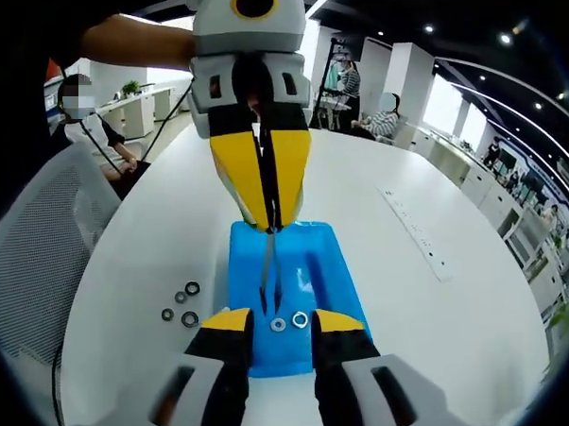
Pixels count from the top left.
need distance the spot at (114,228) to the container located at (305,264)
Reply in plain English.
Just about 31.6 cm.
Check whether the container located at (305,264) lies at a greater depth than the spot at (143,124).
no
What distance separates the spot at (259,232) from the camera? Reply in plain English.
That's 23.6 cm.
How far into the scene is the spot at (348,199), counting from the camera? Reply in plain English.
Maybe 39.9 cm.
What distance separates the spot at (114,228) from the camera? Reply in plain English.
Estimated at 24.5 cm.
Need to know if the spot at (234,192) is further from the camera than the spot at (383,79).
no
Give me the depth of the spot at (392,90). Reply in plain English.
Approximately 313.4 cm.
